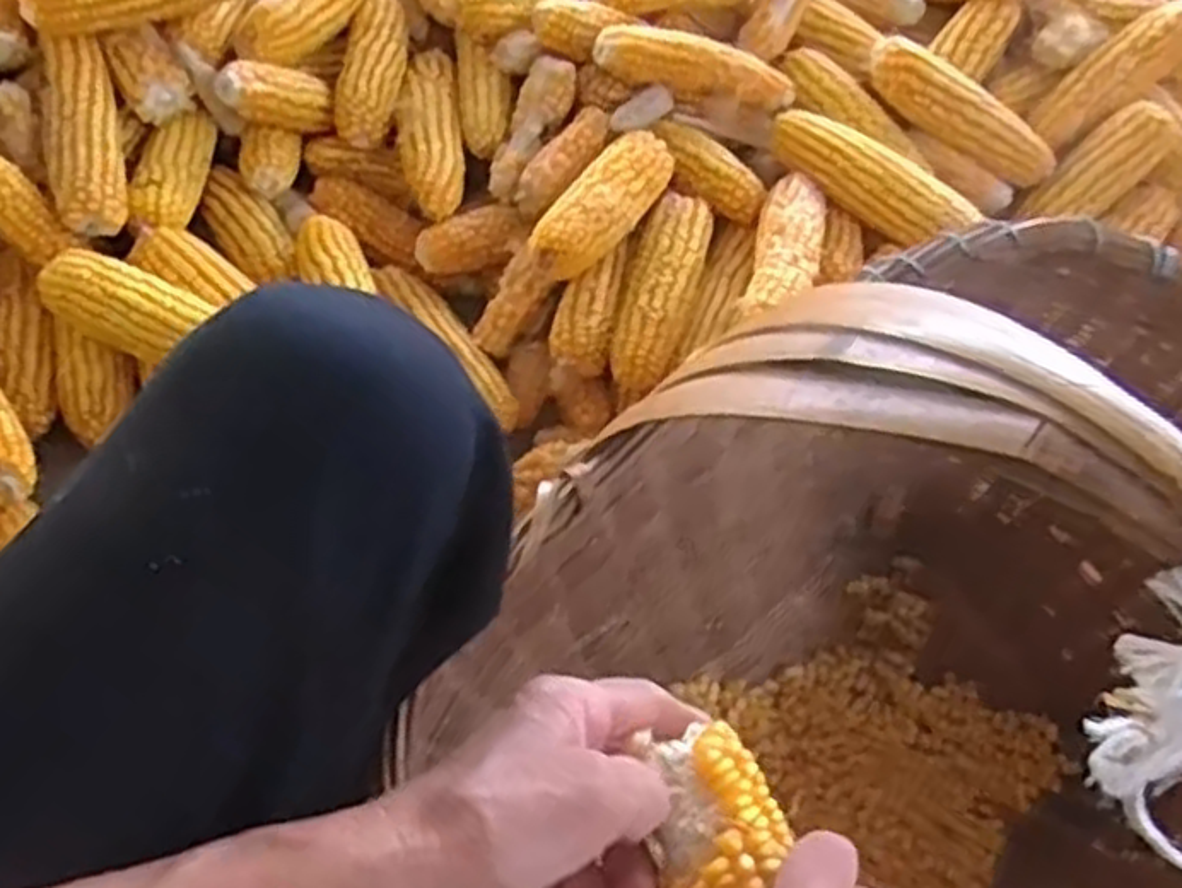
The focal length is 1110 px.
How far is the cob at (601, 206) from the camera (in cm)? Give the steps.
Opposite edges: (668, 147), (551, 275)
Physical size ≈ 12.8 cm
Apparent size = √((668 - 551)² + (275 - 147)²) = 173 px
Distance from the camera = focal length · physical size / apparent size = 1110 · 12.8 / 173 = 82.1 cm
